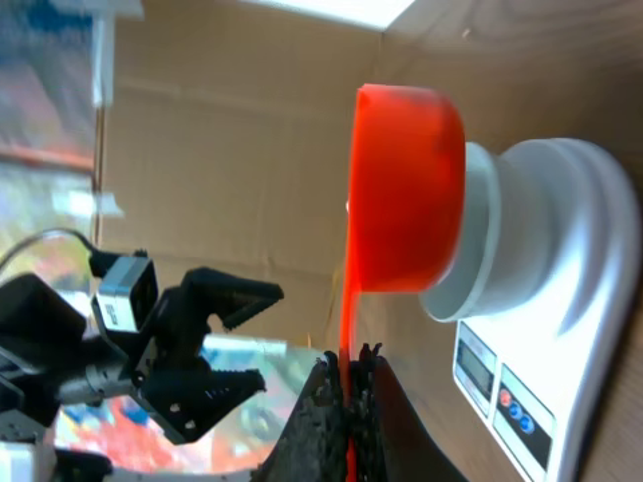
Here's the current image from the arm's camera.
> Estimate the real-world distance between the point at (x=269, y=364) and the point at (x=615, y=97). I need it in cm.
106.5
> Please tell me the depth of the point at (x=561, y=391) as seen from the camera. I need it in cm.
24.8
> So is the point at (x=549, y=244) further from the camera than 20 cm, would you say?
yes
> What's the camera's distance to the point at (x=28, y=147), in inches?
39.8
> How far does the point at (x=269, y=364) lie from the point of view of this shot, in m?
1.186
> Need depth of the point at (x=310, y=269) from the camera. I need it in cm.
112.2
